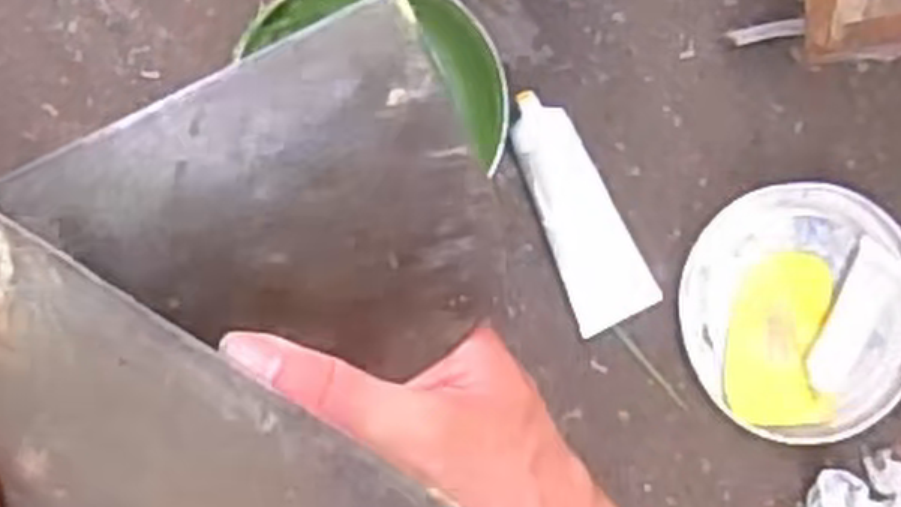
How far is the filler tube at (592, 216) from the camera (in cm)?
70.9
